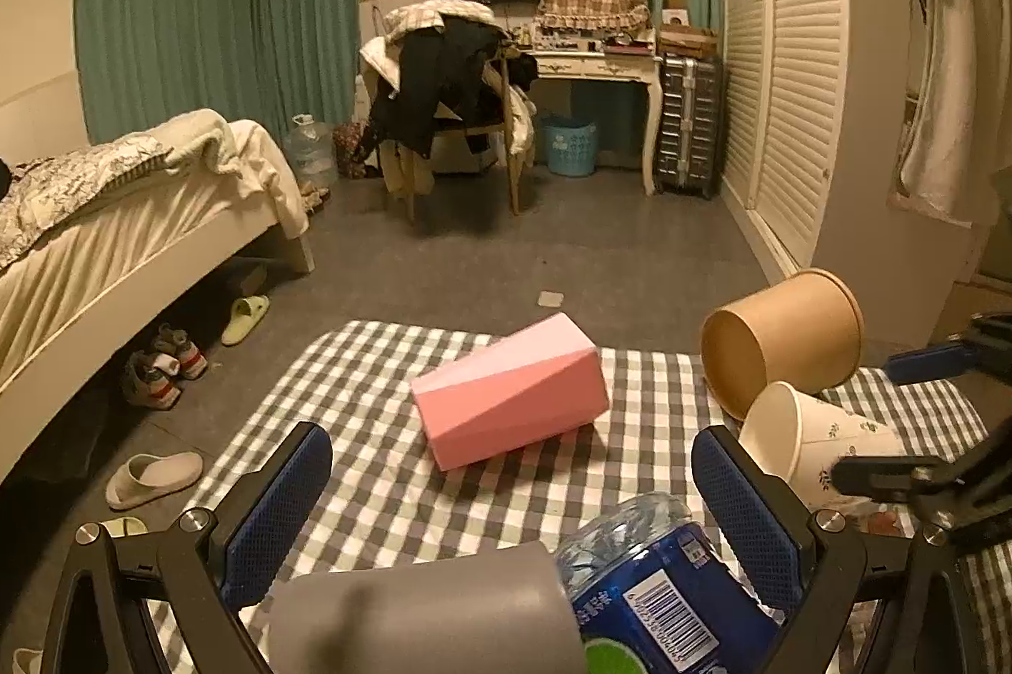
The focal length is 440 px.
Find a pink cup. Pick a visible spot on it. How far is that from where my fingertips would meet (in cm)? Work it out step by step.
Where the fingertips would meet: pixel (511, 417), depth ~ 13.1 cm
Pink cup: pixel (513, 398), depth ~ 21.4 cm
Forward = object depth - fingertip depth = 21.4 - 13.1 = 8.3 cm
Right of the fingertips ~ 0.1 cm
Down from the fingertips ~ 1.3 cm
Distance = sqrt(forward**2 + right**2 + down**2) = sqrt(8.3**2 + 0.1**2 + 1.3**2) = 8.4 cm
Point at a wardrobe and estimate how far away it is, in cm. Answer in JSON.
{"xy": [798, 50], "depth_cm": 106.2}
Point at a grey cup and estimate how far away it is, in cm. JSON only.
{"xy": [426, 634], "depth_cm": 10.2}
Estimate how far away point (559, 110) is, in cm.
233.1
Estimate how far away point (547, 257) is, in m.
1.56
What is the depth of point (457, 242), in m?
1.68
